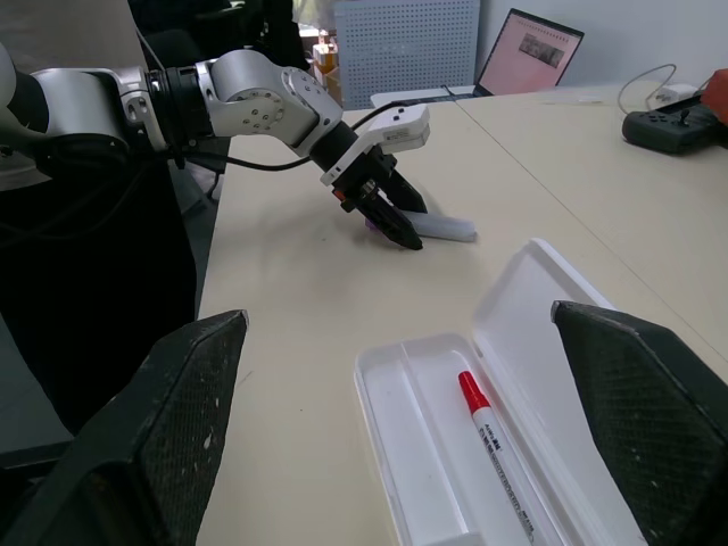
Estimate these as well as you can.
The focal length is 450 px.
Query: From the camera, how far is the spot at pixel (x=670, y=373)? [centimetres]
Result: Approximately 6.6 cm.
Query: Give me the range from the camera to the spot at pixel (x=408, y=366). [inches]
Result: I'd estimate 12.5 in.
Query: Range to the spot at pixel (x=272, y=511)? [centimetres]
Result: It's about 24.6 cm away.
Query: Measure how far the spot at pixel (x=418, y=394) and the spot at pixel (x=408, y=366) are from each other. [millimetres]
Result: I'd say 23 mm.
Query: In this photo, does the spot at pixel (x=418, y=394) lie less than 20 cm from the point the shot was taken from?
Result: no
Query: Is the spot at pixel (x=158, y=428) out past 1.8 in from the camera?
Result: yes
